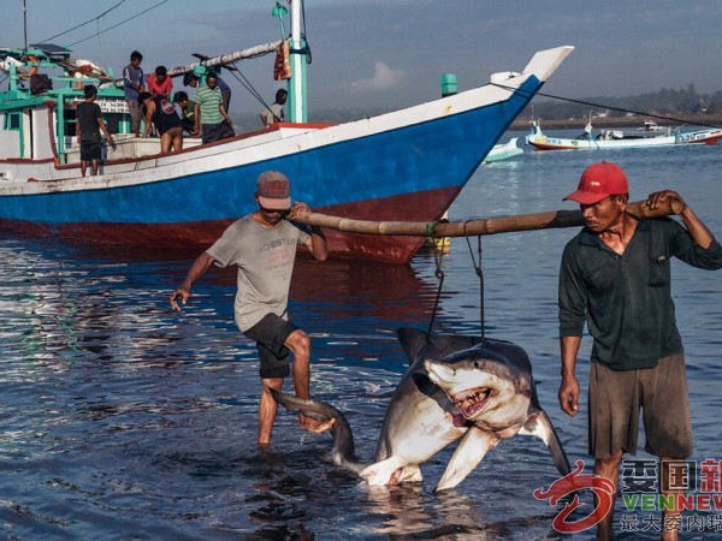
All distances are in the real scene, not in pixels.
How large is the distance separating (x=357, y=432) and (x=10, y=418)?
2961mm

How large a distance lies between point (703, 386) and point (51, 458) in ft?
18.6

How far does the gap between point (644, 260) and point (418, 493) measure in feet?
7.44

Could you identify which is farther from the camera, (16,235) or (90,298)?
(16,235)

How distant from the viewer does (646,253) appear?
5.17 metres

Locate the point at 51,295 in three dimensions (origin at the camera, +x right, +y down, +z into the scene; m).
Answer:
(-4.84, 0.39, 16.05)

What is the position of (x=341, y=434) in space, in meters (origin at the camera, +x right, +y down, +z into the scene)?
(-0.13, 1.11, 6.97)

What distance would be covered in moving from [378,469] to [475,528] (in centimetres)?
82

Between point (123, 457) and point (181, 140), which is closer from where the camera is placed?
point (123, 457)

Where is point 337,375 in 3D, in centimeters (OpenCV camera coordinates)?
(-23, 103, 1010)

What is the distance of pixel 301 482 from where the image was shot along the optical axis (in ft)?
22.5

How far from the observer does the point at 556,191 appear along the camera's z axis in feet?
145

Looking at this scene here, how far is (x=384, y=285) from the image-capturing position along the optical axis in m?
16.2

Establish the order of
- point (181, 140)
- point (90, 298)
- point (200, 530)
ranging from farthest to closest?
point (181, 140) > point (90, 298) > point (200, 530)

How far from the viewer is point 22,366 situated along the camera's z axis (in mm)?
10671

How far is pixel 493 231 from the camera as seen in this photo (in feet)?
20.2

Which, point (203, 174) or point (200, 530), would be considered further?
point (203, 174)

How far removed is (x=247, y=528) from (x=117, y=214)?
611 inches

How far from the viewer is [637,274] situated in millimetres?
5179

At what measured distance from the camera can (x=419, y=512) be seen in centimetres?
624

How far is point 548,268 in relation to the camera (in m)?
18.9

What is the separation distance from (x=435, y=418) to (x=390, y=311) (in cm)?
766

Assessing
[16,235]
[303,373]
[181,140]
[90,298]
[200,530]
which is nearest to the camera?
[200,530]
